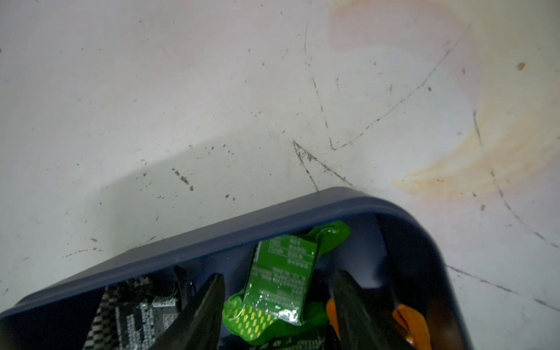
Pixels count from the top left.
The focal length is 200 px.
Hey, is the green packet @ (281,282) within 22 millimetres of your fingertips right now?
yes
